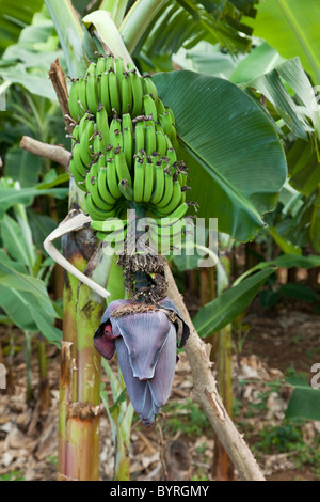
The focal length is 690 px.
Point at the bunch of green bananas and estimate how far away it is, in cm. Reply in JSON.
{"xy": [125, 145], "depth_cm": 187.1}
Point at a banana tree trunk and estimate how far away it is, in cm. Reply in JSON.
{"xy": [81, 361], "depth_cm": 233.9}
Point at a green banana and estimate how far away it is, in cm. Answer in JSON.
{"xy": [136, 90], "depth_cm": 195.3}
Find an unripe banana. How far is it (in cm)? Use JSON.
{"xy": [128, 139], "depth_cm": 186.4}
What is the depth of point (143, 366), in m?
1.718
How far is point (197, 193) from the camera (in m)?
2.321
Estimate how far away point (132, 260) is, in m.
1.808
